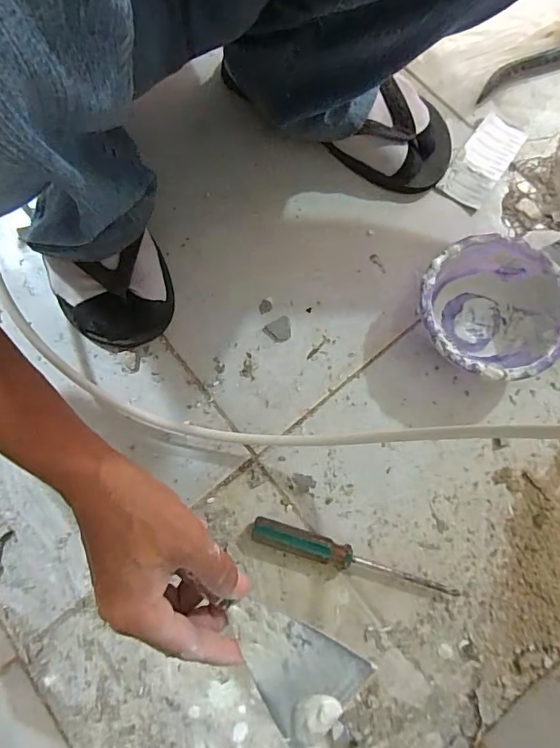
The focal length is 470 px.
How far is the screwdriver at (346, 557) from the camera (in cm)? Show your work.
Edges: (251, 527), (460, 594)
Physical span parallel to the image plane ≈ 18.7 cm
Apparent span = sqrt((460 - 251)^2 + (594 - 527)^2) = 219 px
Distance from the camera = focal length * physical span / apparent span = 470 * 18.7 / 219 = 40.1 cm
